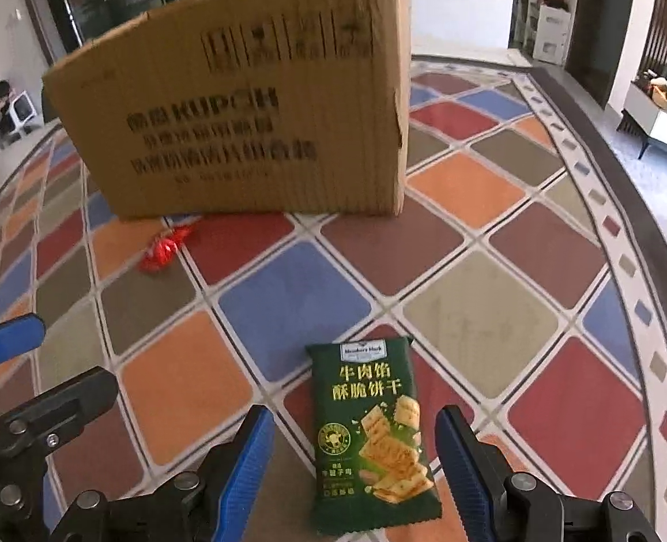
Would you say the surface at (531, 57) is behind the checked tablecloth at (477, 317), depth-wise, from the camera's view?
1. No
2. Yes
2
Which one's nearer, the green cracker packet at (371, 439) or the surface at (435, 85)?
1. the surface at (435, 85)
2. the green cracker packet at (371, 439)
2
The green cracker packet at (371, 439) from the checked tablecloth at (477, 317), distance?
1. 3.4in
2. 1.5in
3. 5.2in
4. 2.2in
1
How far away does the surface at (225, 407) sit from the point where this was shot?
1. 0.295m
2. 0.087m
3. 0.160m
3
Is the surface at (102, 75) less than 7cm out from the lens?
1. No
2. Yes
1
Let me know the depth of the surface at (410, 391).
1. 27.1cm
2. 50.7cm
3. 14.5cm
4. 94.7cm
3
